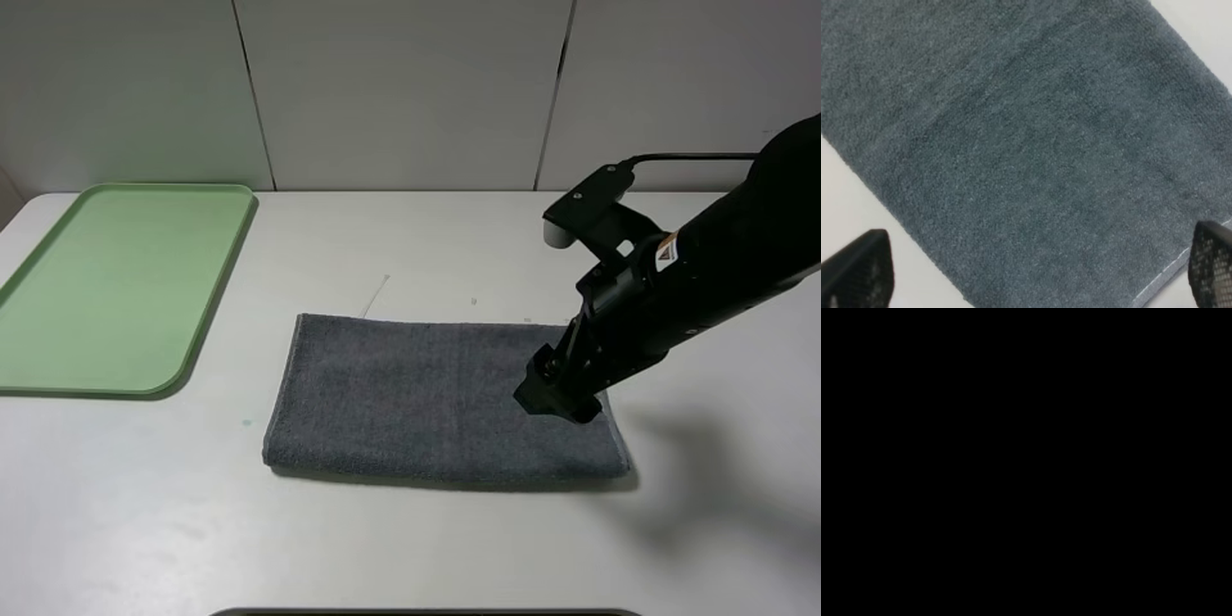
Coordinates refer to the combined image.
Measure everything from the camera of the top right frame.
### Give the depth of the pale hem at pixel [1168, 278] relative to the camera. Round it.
8 in.

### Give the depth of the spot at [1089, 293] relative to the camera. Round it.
8 in.

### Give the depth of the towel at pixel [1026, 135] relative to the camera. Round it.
8 in.

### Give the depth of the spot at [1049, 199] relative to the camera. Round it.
8 in.

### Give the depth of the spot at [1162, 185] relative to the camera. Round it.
8 in.

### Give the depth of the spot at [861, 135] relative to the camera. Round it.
8 in.

